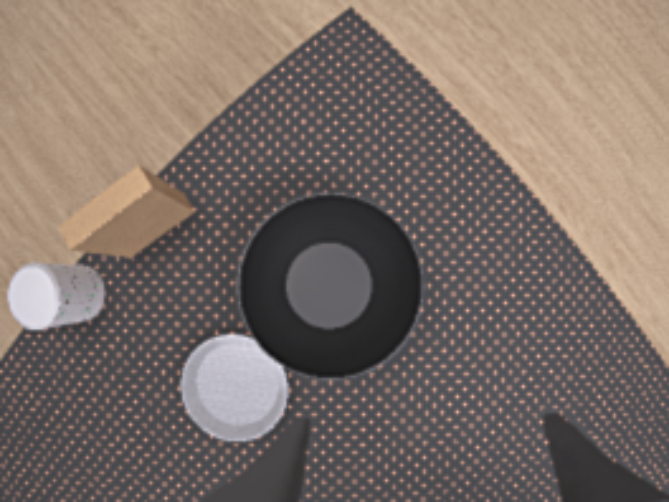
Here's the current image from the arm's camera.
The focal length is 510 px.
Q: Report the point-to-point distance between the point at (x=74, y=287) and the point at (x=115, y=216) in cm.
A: ~12 cm.
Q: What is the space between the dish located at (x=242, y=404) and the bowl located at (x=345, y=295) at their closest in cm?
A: ~2 cm.
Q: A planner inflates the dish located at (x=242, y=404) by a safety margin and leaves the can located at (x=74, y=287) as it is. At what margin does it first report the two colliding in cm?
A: ~13 cm.
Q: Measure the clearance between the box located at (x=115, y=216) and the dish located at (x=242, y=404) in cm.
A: ~13 cm.
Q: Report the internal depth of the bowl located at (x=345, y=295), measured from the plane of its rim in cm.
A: ~8 cm.
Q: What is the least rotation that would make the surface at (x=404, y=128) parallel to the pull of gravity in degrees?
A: ~90°.
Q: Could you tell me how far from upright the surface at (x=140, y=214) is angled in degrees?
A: ~1°.
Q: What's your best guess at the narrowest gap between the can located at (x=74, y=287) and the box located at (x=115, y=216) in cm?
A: ~4 cm.
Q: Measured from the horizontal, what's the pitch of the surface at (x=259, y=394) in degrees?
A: ~1°.
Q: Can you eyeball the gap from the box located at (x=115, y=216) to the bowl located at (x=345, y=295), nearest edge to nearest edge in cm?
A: ~9 cm.
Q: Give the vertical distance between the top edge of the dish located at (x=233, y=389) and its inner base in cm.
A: ~3 cm.
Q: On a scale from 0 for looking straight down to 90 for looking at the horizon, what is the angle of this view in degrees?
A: ~4°.
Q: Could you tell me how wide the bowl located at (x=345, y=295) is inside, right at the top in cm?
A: ~18 cm.
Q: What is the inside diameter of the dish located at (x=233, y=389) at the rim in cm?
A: ~12 cm.
